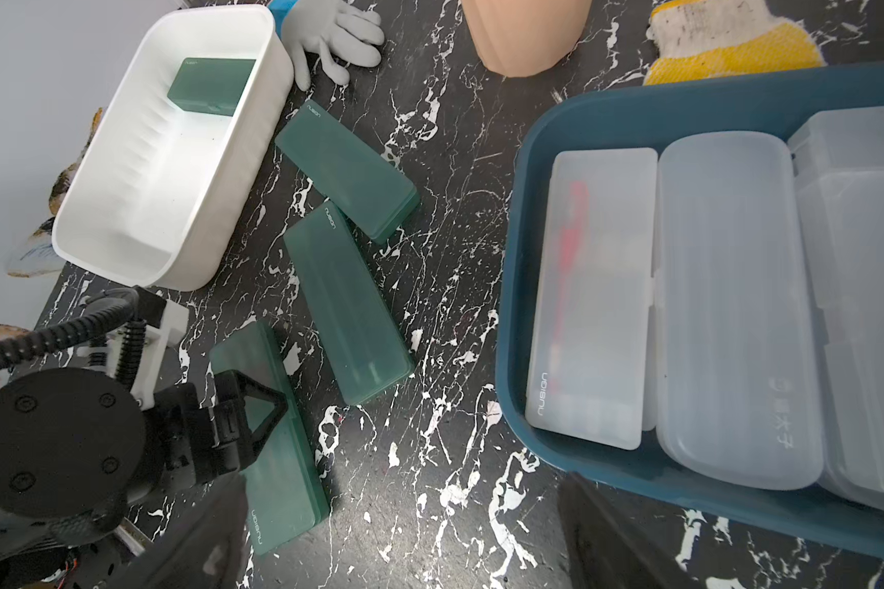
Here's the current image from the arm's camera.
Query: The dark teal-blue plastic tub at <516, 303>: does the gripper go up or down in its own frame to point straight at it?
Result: Down
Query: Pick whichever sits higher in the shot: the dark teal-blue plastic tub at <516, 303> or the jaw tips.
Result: The dark teal-blue plastic tub at <516, 303>
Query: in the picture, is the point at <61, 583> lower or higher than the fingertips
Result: Lower
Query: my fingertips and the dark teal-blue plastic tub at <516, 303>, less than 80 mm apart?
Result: No
